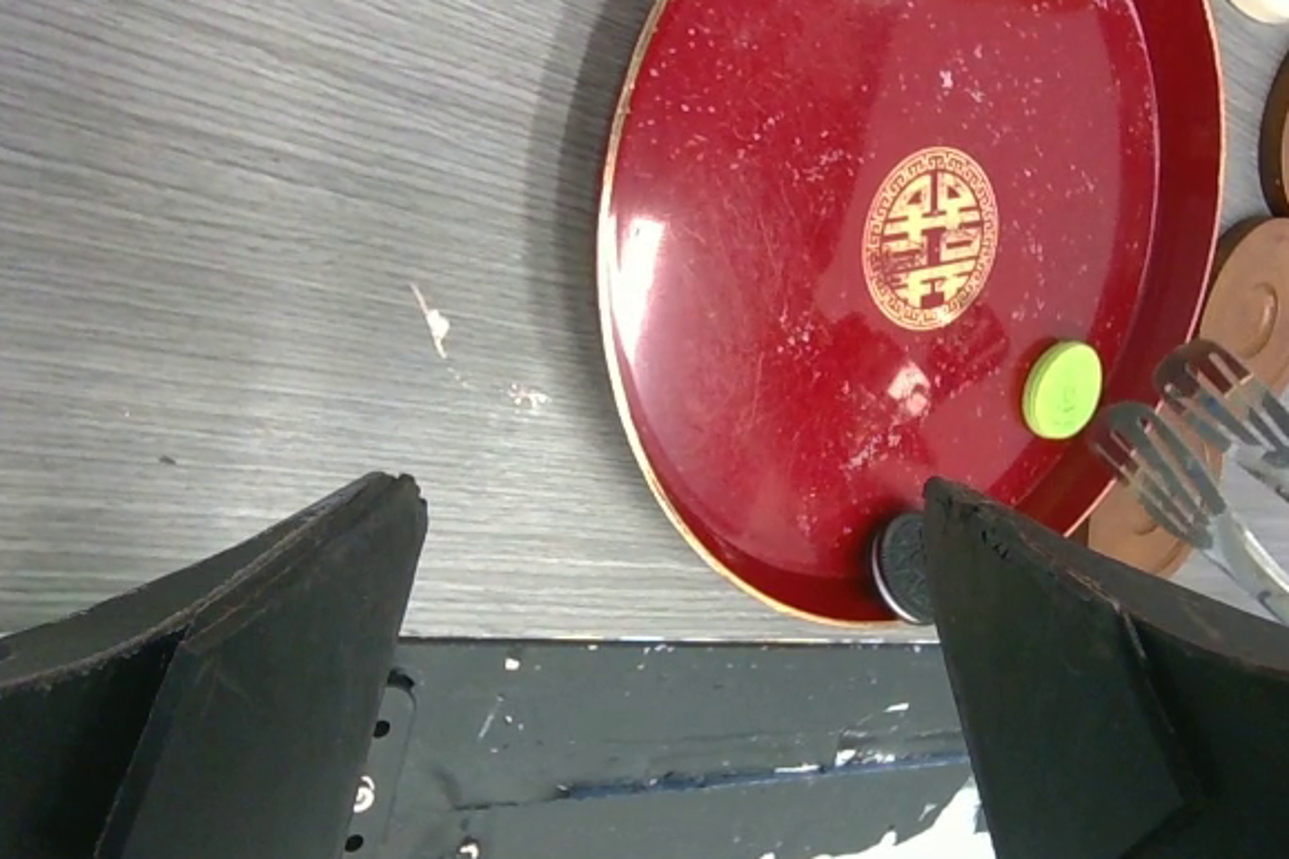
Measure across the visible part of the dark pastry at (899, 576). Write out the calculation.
Actual size ≈ 4.0 cm
Edge pixels: (893, 516), (904, 620)
Size in the image = √((904 - 893)² + (620 - 516)²) = 105 px
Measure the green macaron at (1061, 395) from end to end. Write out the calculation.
Actual size ≈ 4.6 cm
Edge pixels: (1061, 341), (1061, 439)
Size in the image = 439 - 341 = 98 px
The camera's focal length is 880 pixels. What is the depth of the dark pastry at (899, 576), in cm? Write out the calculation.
Distance from the camera = focal length · actual size / size in the image = 880 · 4.0 / 105 = 33.5 cm
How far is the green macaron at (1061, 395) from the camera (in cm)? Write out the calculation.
Distance from the camera = focal length · actual size / size in the image = 880 · 4.6 / 98 = 41.3 cm
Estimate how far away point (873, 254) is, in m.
0.324
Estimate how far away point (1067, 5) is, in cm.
34.3
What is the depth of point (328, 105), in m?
0.229
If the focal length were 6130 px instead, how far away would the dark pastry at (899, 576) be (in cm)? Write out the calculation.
Distance from the camera = focal length · actual size / size in the image = 6130 · 4.0 / 105 = 233.5 cm
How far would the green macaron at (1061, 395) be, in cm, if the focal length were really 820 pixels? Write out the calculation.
Distance from the camera = focal length · actual size / size in the image = 820 · 4.6 / 98 = 38.5 cm
